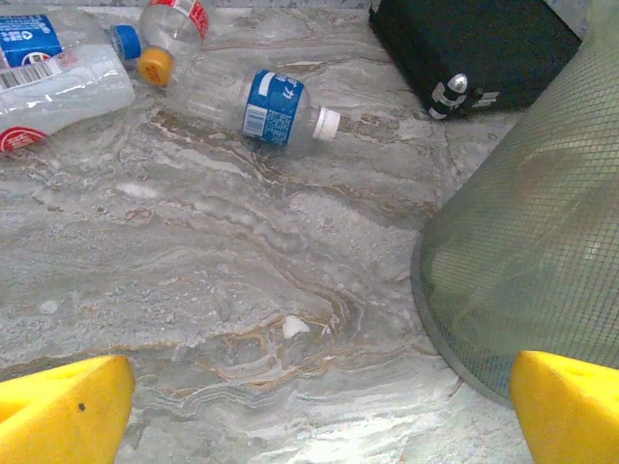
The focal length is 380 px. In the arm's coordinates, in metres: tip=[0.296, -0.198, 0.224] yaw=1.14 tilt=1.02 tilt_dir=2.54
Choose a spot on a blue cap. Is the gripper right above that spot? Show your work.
Blue cap: at (130, 39)
Spot straight below the gripper: (239, 432)
Offset right in the image ≈ -0.145 m
Offset up in the image ≈ 0.332 m
Image right, in the arm's axes = (cos(yaw), sin(yaw)) = (cos(1.14), sin(1.14)) = (0.418, 0.909)
Image up, in the arm's axes = (-sin(yaw), cos(yaw)) = (-0.909, 0.418)
Move = offset right × image right + offset up × image up = -0.145 × (0.418, 0.909) + 0.332 × (-0.909, 0.418) = (-0.362, 0.007) m
Goal = tip + move = (0.296, -0.198) + (-0.362, 0.007) = (-0.066, -0.191) m
Distance to move = √((-0.362)² + 0.007²) = 0.362 m
Lined up (within 0.02 m)? 0.362 ≥ 0.02, so no
